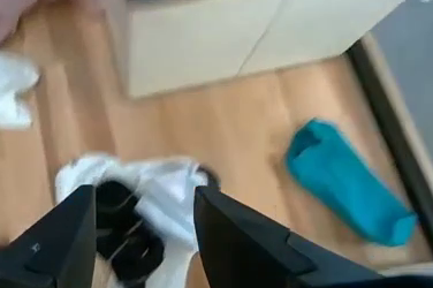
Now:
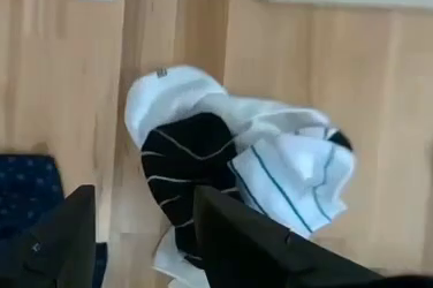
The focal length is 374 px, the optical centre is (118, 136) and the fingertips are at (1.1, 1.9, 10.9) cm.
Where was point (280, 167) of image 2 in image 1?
[166, 198]
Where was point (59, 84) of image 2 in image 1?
[6, 192]
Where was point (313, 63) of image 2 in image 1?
[172, 129]
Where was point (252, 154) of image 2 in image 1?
[147, 197]
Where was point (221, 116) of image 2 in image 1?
[118, 181]
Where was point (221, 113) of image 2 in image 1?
[118, 178]
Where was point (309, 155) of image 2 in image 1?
[177, 183]
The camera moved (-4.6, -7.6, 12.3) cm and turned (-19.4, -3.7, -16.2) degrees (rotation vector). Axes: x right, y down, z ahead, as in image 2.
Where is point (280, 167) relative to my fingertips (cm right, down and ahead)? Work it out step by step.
Same point in image 1: (166, 198)
Lens distortion: small
Without the rotation = (166, 198) rotated by (19.4, 3.7, 16.2) degrees = (189, 86)
Parallax in x = 189 − 280 = -91 px
Pixels from centre = 189 − 118 = 71 px
Depth = (focal length × move right − pixels from centre × move ahead) / parallax = (374 × (-4.6) − 71 × 12.3) / (-91) = (-1720.4 − 873.3) / (-91) = -2593.7 / (-91) = 28.5 cm
Right of the camera = (x − centre x) × depth / focal length = (280 − 118) × 28.5 / 374 = 12.3 cm
Down from the camera = (y − centre y) × depth / focal length = (167 − 136) × 28.5 / 374 = 2.4 cm
Offset = (right, down, depth) − fingertips = (12.3, 2.4, 28.5) − (1.1, 1.9, 10.9) = (11.2, 0.5, 17.6) cm
Would the fingertips close on that exact spot? no
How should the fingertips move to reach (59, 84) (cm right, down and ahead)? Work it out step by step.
Same point in image 1: (6, 192)
Lens distortion: small
Without the rotation = (6, 192) rotated by (19.4, 3.7, 16.2) degrees = (37, 35)
Parallax in y = 35 − 84 = -49 px
Pixels from centre = 35 − 136 = -101 px
Depth = (focal length × move down − pixels from centre × move ahead) / parallax = (374 × (-7.6) − (-101) × 12.3) / (-49) = (-2842.4 − (-1242.3)) / (-49) = -1600.1 / (-49) = 32.7 cm
Right of the camera = (x − centre x) × depth / focal length = (59 − 118) × 32.7 / 374 = -5.2 cm
Down from the camera = (y − centre y) × depth / focal length = (84 − 136) × 32.7 / 374 = -4.5 cm
Offset = (right, down, depth) − fingertips = (-5.2, -4.5, 32.7) − (1.1, 1.9, 10.9) = (-6.3, -6.4, 21.8) cm
Would the fingertips close on that exact spot? no
